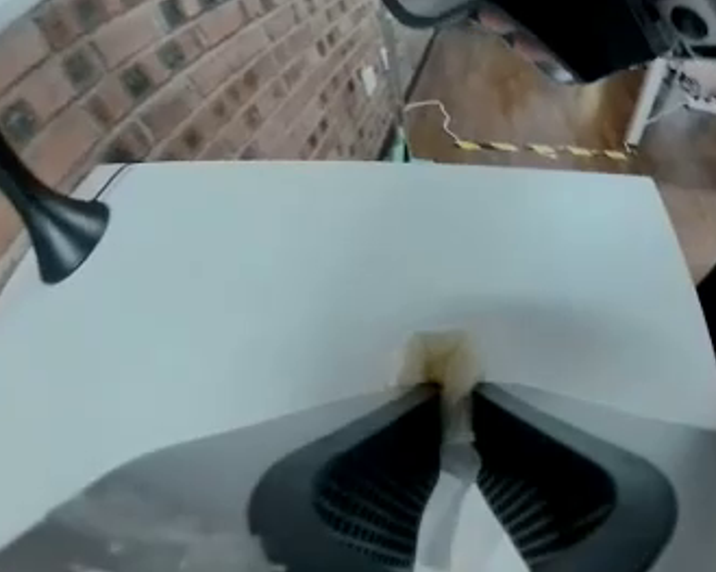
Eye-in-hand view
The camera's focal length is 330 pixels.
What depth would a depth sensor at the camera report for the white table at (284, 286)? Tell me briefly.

About 0.206 metres from the camera.

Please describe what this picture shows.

The picture shows a gripper with two dark, ribbed fingers over a white surface, with a brick wall and a brown floor marked with yellow-and-black striped tape in the background.

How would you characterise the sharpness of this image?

Somewhat blurry and soft.

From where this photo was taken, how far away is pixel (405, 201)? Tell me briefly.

0.216 metres.

